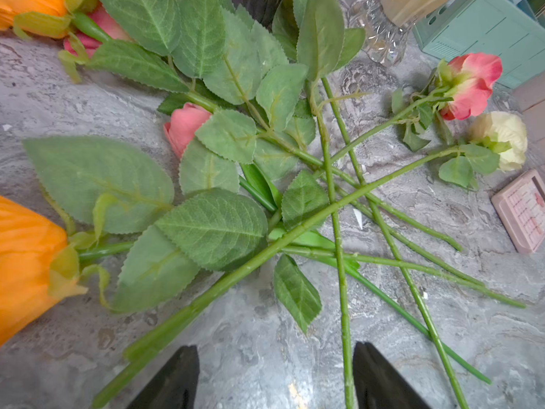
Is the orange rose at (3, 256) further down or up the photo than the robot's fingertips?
Up
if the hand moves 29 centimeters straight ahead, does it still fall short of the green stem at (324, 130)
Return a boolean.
False
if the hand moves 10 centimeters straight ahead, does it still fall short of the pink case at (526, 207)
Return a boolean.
True
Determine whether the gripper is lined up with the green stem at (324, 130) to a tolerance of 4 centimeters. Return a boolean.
False
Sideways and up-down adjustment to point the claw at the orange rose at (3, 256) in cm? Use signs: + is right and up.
-8.8, +4.1
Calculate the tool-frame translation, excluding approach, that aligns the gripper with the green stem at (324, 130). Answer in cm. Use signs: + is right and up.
+3.6, +5.8
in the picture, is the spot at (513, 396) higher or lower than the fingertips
Lower
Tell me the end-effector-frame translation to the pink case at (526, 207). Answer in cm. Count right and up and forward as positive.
+34.5, -5.7, +24.1
